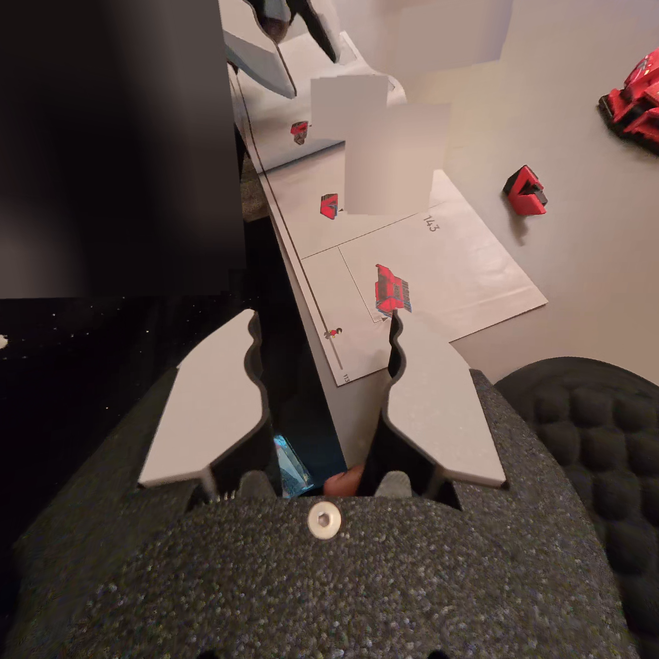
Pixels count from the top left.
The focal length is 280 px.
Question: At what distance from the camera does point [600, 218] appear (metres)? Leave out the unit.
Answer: 0.17

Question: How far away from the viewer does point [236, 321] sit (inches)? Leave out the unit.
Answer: 4

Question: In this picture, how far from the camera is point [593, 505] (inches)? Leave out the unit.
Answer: 4

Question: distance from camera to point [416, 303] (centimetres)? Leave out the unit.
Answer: 17

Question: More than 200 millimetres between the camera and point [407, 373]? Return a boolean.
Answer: false

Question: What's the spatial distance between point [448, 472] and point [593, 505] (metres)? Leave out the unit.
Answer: 0.09

